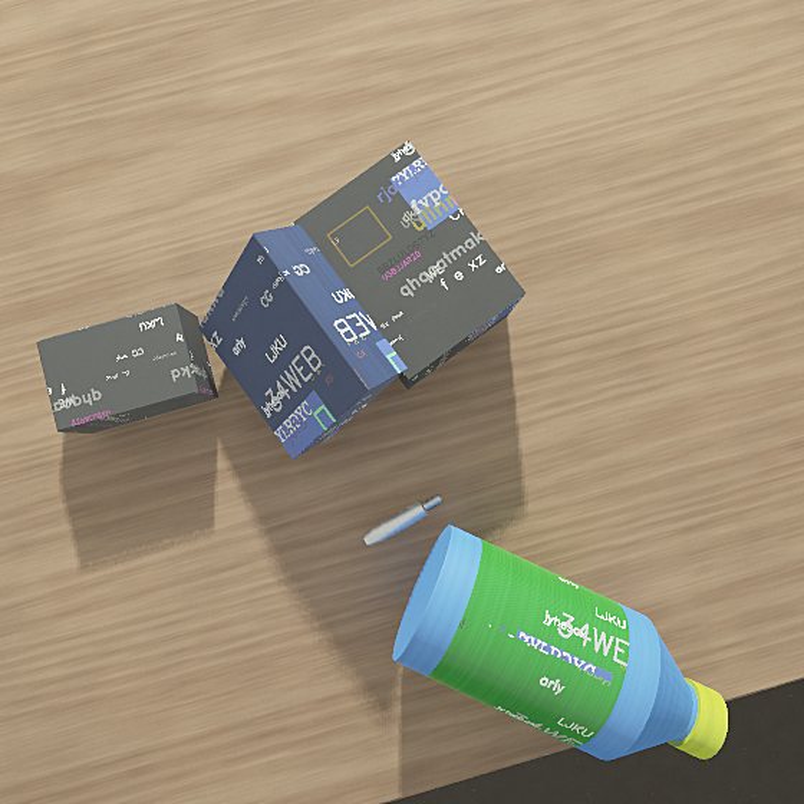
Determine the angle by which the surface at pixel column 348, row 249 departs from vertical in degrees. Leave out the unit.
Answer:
90
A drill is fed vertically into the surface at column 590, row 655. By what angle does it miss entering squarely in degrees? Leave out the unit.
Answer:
21
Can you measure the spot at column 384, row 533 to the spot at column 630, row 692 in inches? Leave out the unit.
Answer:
5
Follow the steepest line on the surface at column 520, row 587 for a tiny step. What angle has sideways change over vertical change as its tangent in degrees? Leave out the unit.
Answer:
44
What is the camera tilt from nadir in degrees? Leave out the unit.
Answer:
5
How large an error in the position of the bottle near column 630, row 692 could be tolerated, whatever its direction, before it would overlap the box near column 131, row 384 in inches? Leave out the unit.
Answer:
5
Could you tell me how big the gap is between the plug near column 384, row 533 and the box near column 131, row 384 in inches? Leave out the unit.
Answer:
4
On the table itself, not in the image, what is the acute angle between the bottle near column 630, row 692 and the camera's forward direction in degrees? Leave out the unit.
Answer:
65
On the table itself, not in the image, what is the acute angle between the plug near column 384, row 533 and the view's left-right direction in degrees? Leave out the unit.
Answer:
30
